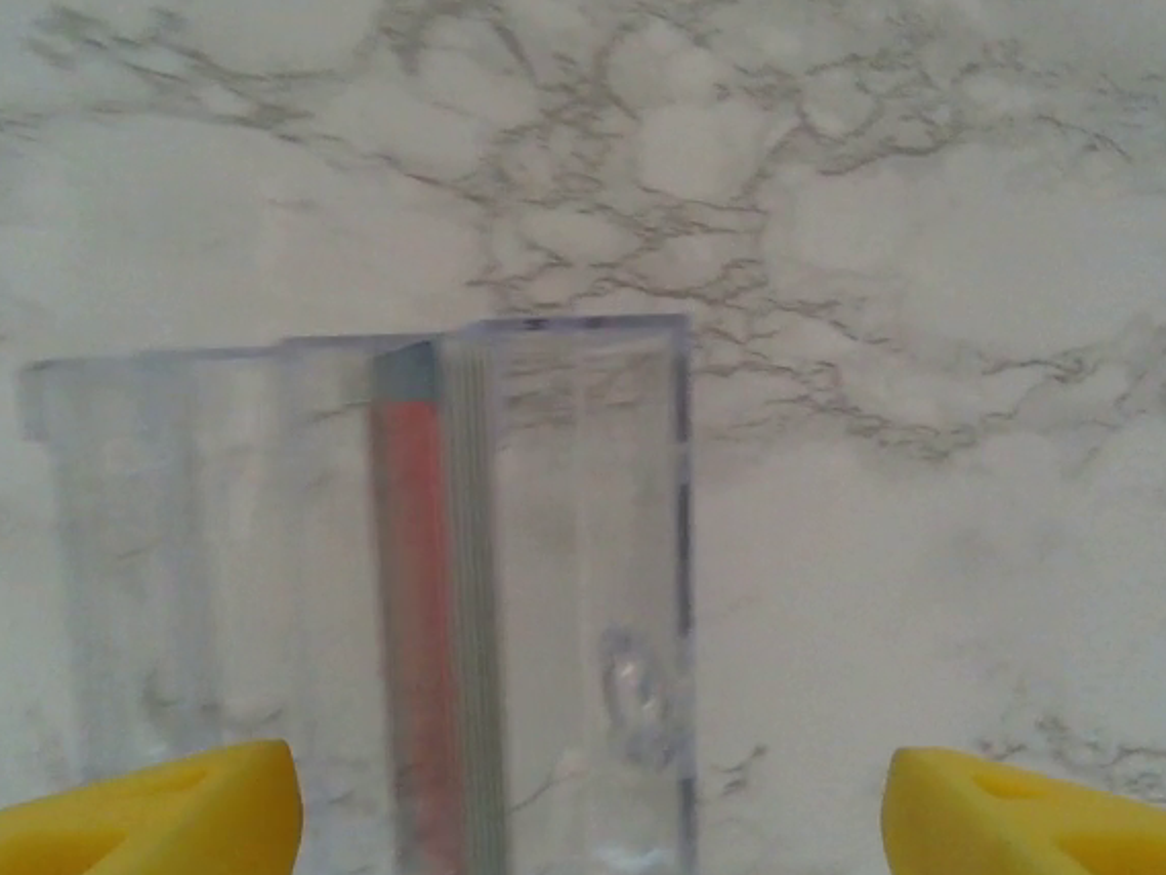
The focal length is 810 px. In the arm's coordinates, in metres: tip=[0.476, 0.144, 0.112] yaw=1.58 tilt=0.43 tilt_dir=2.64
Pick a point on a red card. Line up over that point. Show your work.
Red card: at (414, 632)
Going straight down, the gripper lands at: (502, 603)
Offset right in the picture ≈ -0.020 m
Offset up in the picture ≈ -0.006 m
Picture right, in the arm's axes = (cos(yaw), sin(yaw)) = (cos(1.58), sin(1.58)) = (-0.009, 1.000)
Picture up, in the arm's axes = (-sin(yaw), cos(yaw)) = (-1.000, -0.009)
Move = offset right * picture right + offset up * picture up = -0.020 * (-0.009, 1.000) + (-0.006) * (-1.000, -0.009) = (0.006, -0.020) m
Target = tip + move = (0.476, 0.144) + (0.006, -0.020) = (0.482, 0.124) m
Distance to move = sqrt(0.006^2 + (-0.020)^2) = 0.021 m
Lined up already (within 0.02 m)? 0.021 >= 0.02, so no
